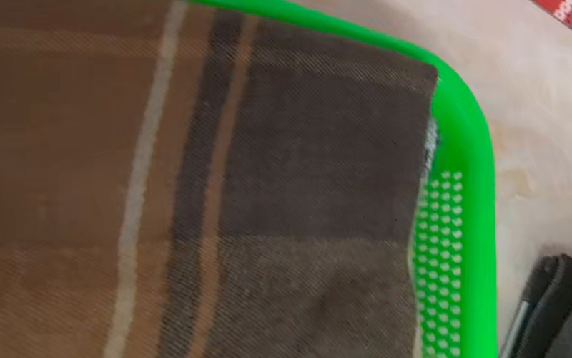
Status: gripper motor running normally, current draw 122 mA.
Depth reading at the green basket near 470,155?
29.9 centimeters
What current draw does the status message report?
122 mA
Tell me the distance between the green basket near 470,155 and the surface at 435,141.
2.7 centimeters
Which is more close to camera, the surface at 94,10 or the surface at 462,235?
the surface at 94,10
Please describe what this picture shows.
A brown and dark grey plaid cloth lies over a bright green perforated plastic basket on a pale surface, with a dark object at the right edge and a small red item in the upper right corner.
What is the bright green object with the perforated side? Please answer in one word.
Basket
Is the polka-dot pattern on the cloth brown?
The pattern is plaid, not polka-dot.
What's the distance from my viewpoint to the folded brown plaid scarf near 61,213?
24.2 centimeters
